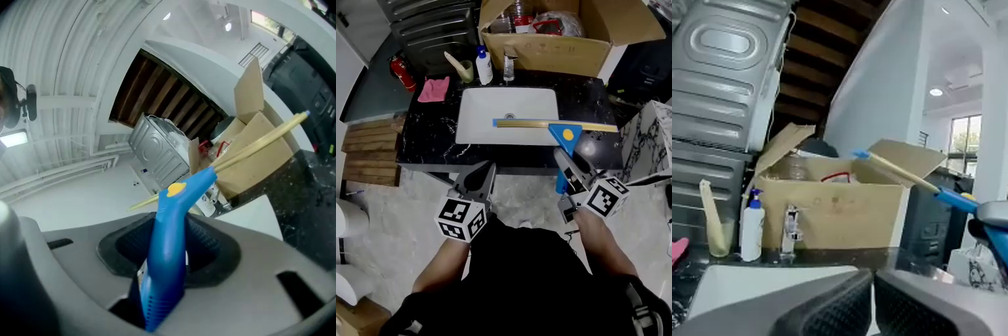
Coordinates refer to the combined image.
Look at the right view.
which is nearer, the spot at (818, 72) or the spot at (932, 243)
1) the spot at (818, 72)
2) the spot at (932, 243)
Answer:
2) the spot at (932, 243)
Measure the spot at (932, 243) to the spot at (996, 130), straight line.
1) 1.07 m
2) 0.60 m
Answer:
1) 1.07 m
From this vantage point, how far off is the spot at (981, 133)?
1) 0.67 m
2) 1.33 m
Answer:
2) 1.33 m
